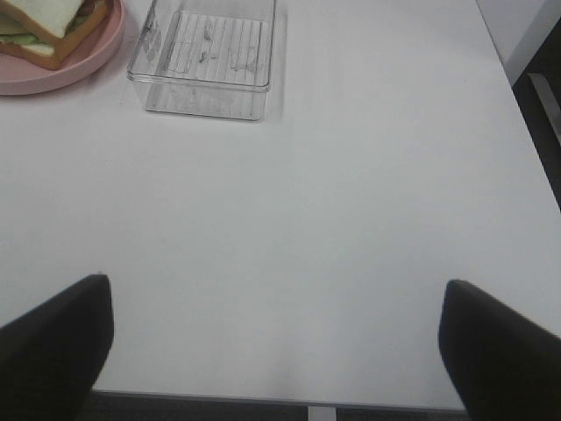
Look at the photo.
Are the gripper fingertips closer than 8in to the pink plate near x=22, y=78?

no

